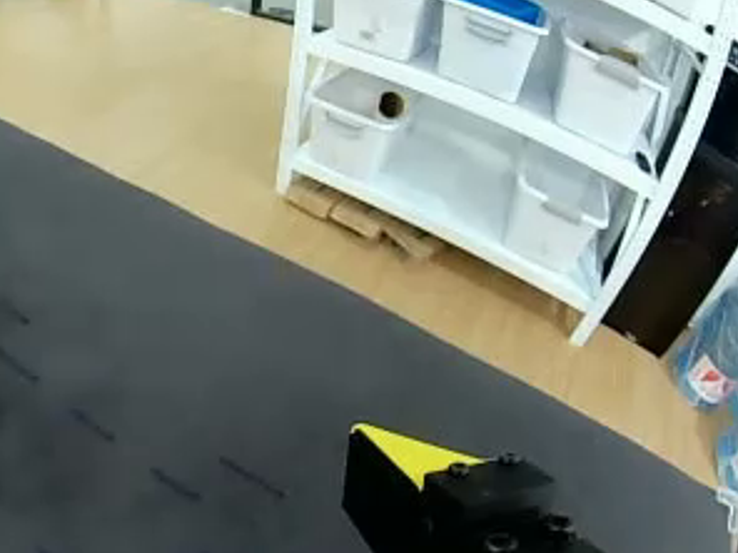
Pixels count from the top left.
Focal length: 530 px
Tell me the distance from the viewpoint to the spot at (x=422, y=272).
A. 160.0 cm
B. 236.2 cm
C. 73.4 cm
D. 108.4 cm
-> A. 160.0 cm
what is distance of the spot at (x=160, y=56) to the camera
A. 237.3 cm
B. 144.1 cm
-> A. 237.3 cm
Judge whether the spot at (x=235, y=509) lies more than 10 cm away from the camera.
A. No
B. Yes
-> B. Yes
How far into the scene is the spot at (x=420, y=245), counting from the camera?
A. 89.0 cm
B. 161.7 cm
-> B. 161.7 cm
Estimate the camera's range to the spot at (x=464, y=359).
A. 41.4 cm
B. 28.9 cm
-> A. 41.4 cm
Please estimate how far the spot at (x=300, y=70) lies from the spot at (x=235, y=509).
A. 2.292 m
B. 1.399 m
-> B. 1.399 m
